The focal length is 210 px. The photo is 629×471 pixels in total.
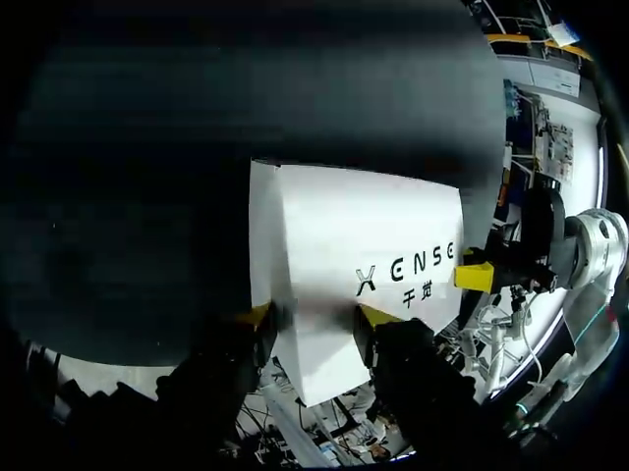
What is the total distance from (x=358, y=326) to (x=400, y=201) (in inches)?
3.15

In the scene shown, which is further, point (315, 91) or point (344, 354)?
point (315, 91)

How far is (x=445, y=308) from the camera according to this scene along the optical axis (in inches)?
6.42

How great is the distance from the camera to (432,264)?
0.485ft

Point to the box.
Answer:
(354, 236)

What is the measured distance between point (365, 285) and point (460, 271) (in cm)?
11.6

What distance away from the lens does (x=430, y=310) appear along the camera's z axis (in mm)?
149

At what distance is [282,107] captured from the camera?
4.65 inches

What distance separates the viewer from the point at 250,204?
12.4cm

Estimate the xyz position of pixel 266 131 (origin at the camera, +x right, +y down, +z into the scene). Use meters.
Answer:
(-0.032, -0.063, 0.120)

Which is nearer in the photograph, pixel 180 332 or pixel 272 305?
pixel 272 305

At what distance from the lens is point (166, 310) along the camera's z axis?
0.403 ft

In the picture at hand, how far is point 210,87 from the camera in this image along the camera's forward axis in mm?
92

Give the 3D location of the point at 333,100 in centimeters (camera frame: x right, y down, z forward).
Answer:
(1.3, -9.6, 13.1)

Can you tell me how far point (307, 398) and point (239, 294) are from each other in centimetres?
9.3

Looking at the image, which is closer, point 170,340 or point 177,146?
point 177,146

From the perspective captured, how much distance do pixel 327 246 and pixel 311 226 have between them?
0.043ft

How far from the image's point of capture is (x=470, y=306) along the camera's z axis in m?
0.982
